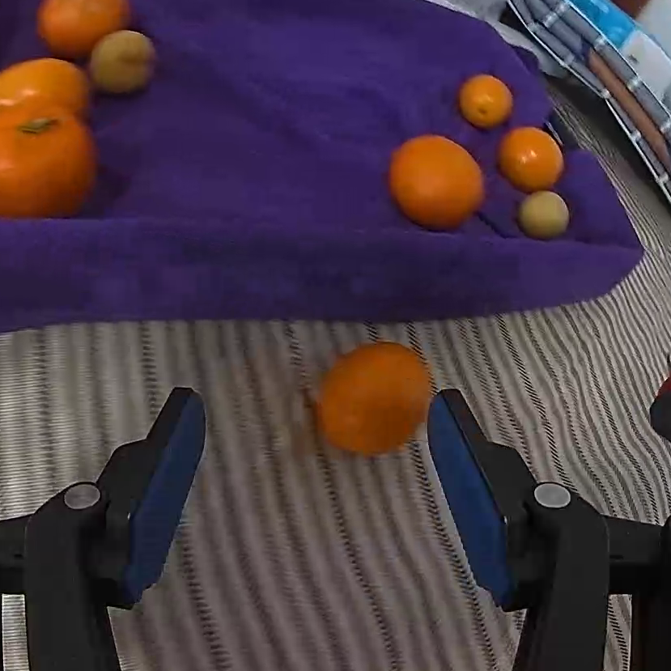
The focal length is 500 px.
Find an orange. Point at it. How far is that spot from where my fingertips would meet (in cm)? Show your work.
Where the fingertips would meet: at (315, 400), depth ≈ 13.1 cm
Orange: at (375, 395), depth ≈ 13.4 cm
Forward = object depth - fingertip depth = 13.4 - 13.1 = 0.3 cm
Right of the fingertips ≈ 1.7 cm
Down from the fingertips ≈ -0.1 cm
Straight-line distance = √(forward² + right² + down²) = √(0.3² + 1.7² + (-0.1)²) = 1.7 cm
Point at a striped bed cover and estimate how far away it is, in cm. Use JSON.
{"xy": [317, 617], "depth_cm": 11.3}
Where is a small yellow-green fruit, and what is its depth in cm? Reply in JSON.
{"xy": [542, 216], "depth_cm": 21.4}
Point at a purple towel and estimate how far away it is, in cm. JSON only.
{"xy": [241, 194], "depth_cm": 18.0}
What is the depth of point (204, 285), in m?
0.14
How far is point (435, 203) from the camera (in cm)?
19.0
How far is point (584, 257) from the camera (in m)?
0.19
